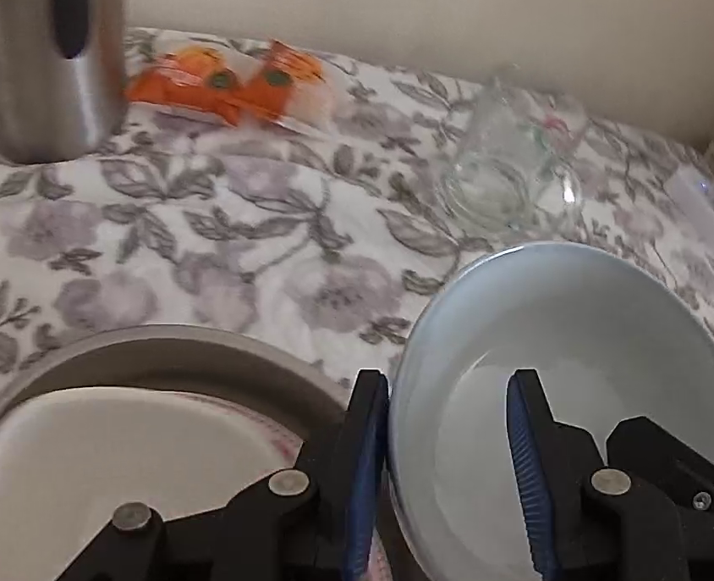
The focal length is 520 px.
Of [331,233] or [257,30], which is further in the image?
[257,30]

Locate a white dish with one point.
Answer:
(107,467)

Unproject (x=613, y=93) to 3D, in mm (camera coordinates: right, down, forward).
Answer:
(318, -248, 562)

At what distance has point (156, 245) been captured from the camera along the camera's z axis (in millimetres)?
328

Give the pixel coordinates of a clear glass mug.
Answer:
[509,170]

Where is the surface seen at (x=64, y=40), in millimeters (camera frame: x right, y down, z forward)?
(-172, -134, 236)

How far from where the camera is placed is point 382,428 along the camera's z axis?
4.27 inches

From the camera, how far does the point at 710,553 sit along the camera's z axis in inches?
2.27

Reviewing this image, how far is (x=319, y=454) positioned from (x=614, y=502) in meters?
0.05

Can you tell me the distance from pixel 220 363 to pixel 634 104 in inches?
23.75

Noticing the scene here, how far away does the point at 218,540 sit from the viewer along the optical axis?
0.227ft

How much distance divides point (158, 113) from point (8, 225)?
0.16 m

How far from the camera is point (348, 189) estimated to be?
1.235 feet

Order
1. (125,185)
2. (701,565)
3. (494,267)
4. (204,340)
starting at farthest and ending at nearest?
(125,185) > (204,340) > (494,267) > (701,565)

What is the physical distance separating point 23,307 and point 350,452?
286 mm

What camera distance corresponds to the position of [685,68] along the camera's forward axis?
0.52m

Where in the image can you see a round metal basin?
(48,365)

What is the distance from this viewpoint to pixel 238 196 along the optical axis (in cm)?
35.9

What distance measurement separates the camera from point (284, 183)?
1.208ft

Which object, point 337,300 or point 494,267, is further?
point 337,300
